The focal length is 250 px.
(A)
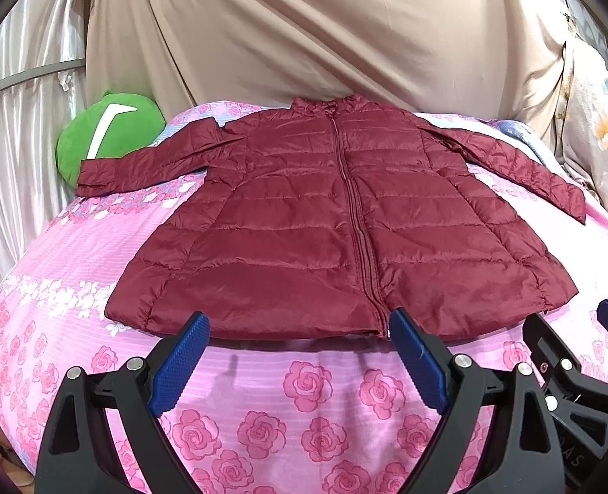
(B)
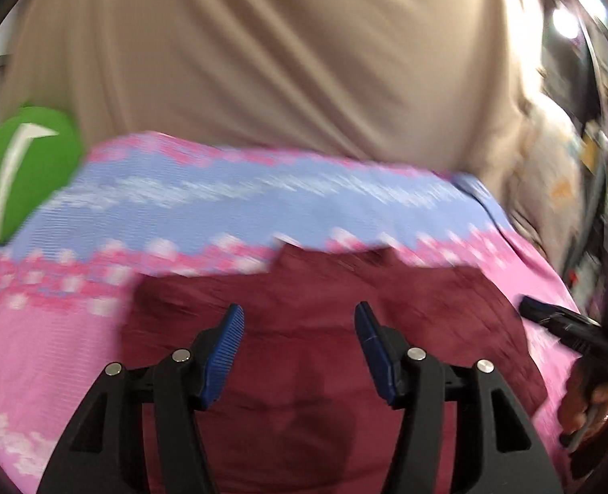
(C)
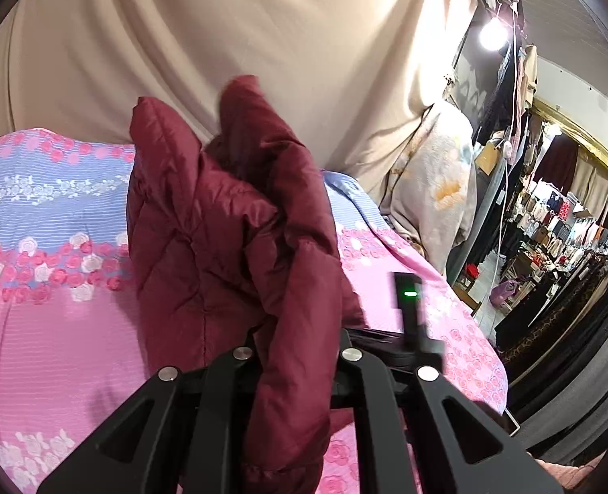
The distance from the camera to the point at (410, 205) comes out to 29.8 inches.
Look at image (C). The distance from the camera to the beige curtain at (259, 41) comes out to 15.6 inches.
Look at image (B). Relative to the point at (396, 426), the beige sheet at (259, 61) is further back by 9.3 inches.
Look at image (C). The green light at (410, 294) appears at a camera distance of 9.2 inches.
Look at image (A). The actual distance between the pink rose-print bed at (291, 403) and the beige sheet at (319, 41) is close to 28.3 inches.
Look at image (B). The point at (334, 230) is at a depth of 16.6 inches.
